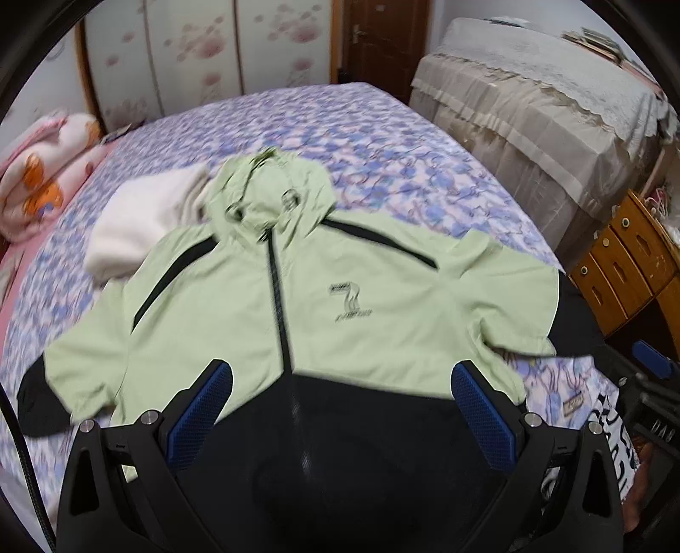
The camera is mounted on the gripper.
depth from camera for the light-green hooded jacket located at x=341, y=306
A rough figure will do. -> 35 centimeters
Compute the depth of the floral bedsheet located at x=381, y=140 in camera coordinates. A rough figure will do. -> 65 centimeters
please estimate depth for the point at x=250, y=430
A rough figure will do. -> 25 centimeters
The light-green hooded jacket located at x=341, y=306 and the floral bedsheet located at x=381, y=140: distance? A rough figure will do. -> 54 centimeters
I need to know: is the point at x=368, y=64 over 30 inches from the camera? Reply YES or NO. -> YES
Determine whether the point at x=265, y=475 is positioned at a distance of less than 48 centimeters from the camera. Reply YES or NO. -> YES
